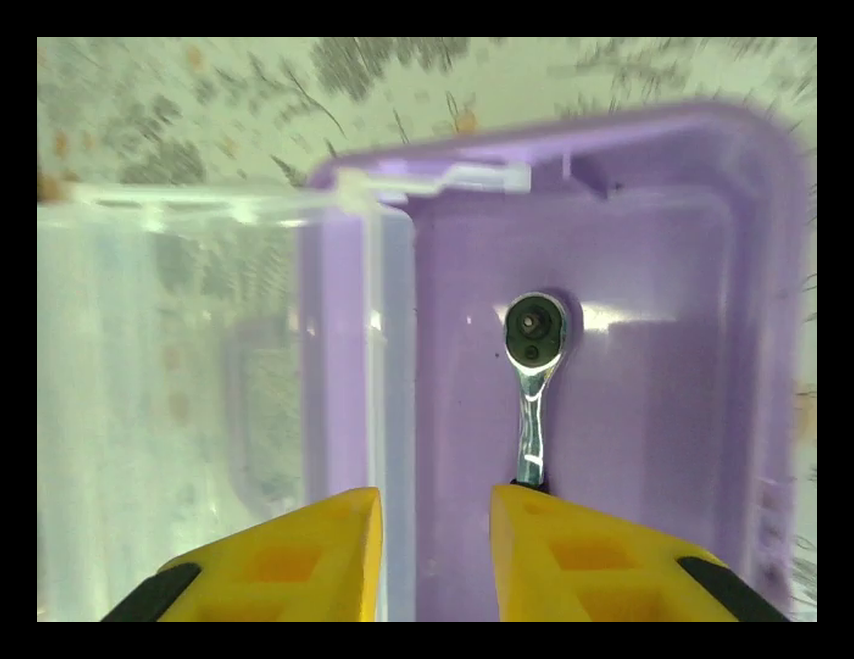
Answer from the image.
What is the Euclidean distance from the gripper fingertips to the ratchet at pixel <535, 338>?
about 11.1 cm
